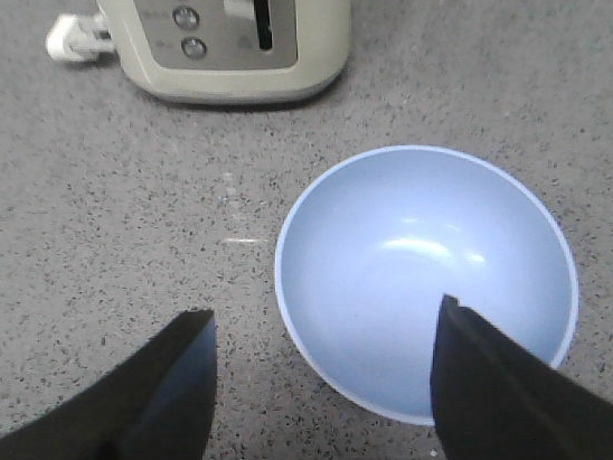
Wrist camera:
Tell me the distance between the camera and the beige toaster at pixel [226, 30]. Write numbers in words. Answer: Thirty centimetres.
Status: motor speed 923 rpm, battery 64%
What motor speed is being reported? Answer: The reported motor speed is 923 rpm.
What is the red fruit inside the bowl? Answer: There's no fruit in the bowl; it's empty.
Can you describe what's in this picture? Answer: A pale blue bowl sits on a speckled grey-brown counter in front of part of a beige toaster, with two dark gripper fingers reaching in from the bottom edge.
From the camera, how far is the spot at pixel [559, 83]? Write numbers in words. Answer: Thirty-seven centimetres.
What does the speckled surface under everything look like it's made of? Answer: It looks like stone, or a stone-effect countertop.
